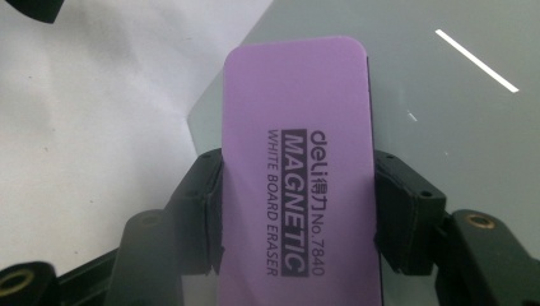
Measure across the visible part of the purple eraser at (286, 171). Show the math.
Real size ≈ 4.3 cm
Edges: (224, 171), (373, 171)
Apparent size = 373 − 224 = 149 px
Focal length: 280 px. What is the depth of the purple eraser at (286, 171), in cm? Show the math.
Depth = focal length × real size / apparent size = 280 × 4.3 / 149 = 8.1 cm
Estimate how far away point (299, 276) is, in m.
0.074
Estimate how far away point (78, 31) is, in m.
0.222
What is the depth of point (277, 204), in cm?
7.9
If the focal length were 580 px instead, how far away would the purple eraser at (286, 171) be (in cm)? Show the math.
Depth = focal length × real size / apparent size = 580 × 4.3 / 149 = 16.7 cm
